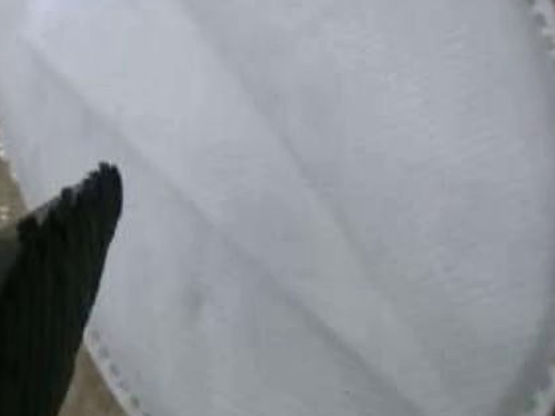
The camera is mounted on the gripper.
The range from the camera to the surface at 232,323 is 138 mm.
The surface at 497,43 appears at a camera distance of 126 mm.
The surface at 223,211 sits 141 mm from the camera.
